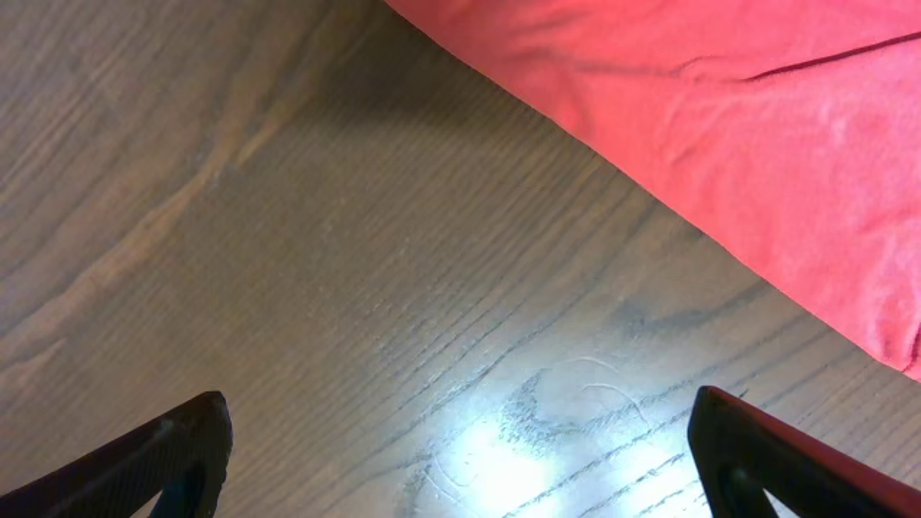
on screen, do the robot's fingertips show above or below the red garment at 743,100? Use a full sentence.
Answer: In the photo, the robot's fingertips are below the red garment at 743,100.
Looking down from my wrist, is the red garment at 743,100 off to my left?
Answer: No
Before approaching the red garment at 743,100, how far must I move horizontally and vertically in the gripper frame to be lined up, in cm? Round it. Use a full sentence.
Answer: In gripper coordinates, pointing the fingers straight at the red garment at 743,100 calls for a shift of 13 cm to the right and 5 cm up.
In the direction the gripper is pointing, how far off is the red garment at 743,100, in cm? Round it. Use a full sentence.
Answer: The remaining forward travel before the fingers are even with the red garment at 743,100 is 15 cm.
